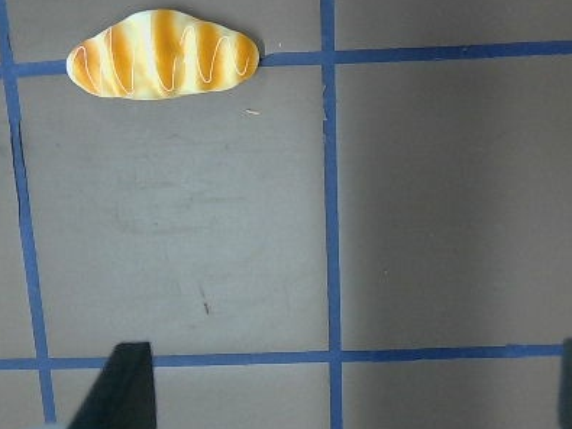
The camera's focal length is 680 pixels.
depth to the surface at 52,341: 22.2 inches
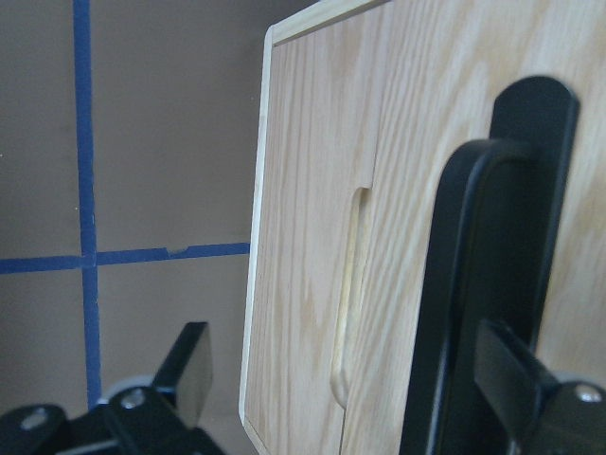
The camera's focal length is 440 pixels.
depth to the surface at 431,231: 5.7 inches
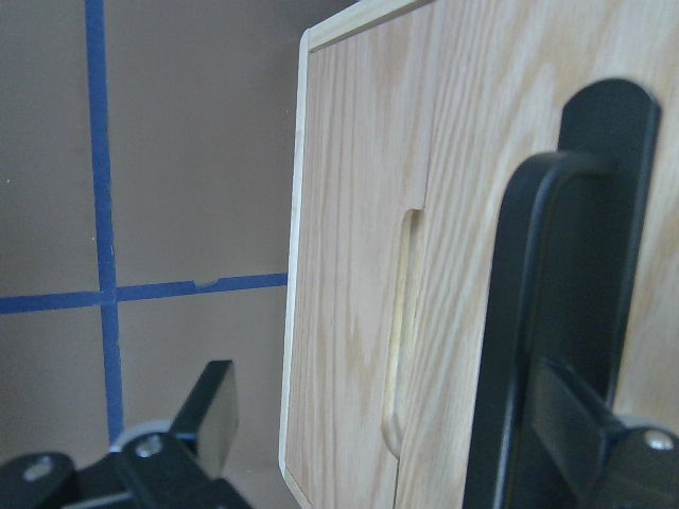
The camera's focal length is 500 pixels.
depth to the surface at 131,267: 12.6 inches
